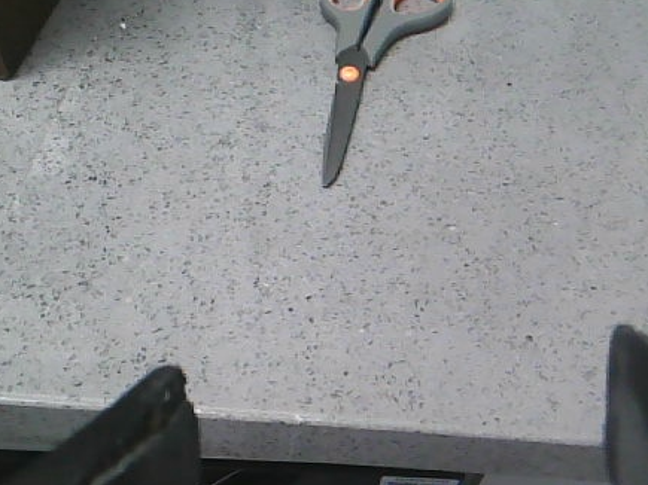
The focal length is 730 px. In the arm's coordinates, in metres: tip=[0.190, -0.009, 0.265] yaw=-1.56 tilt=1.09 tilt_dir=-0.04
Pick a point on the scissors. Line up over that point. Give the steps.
Scissors: at (371, 26)
Spot straight below the gripper: below the image
Offset right in the image ≈ -0.003 m
Offset up in the image ≈ 0.319 m
Image right, in the arm's axes = (cos(yaw), sin(yaw)) = (cos(-1.56), sin(-1.56)) = (0.011, -1.000)
Image up, in the arm's axes = (-sin(yaw), cos(yaw)) = (1.000, 0.011)
Move = offset right × image right + offset up × image up = -0.003 × (0.011, -1.000) + 0.319 × (1.000, 0.011) = (0.319, 0.007) m
Goal = tip + move = (0.190, -0.009) + (0.319, 0.007) = (0.509, -0.002) m
Distance to move = √(0.319² + 0.007²) = 0.319 m
Lined up before moving (within 0.02 m)? 0.319 ≥ 0.02, so no
